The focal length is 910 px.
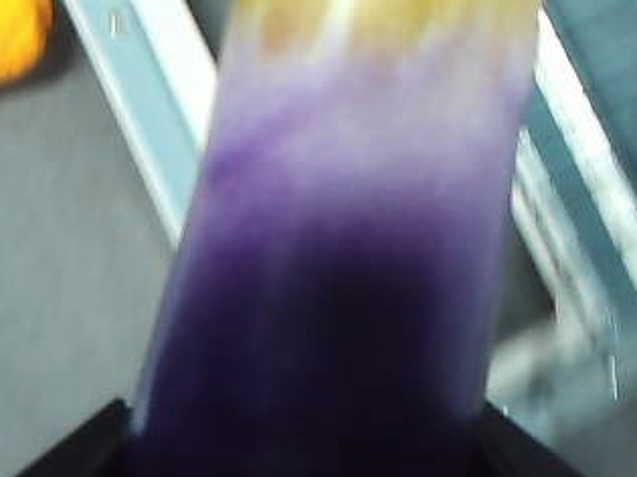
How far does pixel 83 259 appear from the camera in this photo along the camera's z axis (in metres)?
0.35

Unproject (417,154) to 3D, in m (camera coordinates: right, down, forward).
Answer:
(0.011, -0.009, 0.098)

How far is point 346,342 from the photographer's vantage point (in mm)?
94

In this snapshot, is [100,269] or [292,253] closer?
[292,253]

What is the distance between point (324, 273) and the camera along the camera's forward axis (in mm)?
95

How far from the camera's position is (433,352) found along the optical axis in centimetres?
9.8

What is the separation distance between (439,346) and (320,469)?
0.02m

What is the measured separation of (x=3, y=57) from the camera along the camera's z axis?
330mm

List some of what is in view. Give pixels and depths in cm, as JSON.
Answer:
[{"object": "eggplant", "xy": [346, 251], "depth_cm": 9.5}]

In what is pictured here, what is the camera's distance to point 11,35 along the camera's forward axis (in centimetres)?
32.8

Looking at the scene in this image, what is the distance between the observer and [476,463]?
10.4 centimetres

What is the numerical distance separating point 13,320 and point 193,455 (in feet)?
0.89

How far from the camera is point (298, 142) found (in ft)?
0.32

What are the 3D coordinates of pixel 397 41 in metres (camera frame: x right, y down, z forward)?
(0.009, -0.021, 0.098)

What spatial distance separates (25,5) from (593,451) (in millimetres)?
300

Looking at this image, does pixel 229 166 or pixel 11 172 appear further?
pixel 11 172

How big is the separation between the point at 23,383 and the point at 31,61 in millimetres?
122

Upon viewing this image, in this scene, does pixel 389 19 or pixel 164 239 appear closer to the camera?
pixel 389 19
